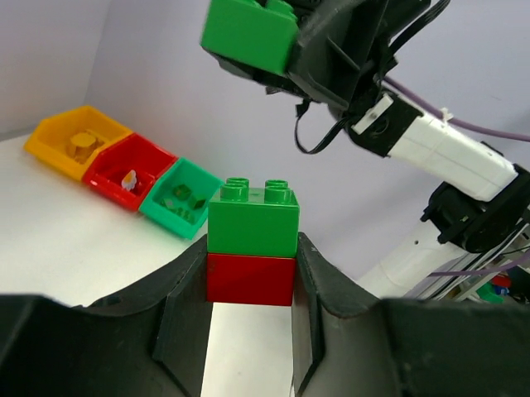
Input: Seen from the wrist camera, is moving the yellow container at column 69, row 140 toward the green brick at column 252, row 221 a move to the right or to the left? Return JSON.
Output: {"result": "right"}
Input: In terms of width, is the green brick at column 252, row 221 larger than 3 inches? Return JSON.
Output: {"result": false}
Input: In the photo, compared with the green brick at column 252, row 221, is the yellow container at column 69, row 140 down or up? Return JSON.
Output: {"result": "up"}
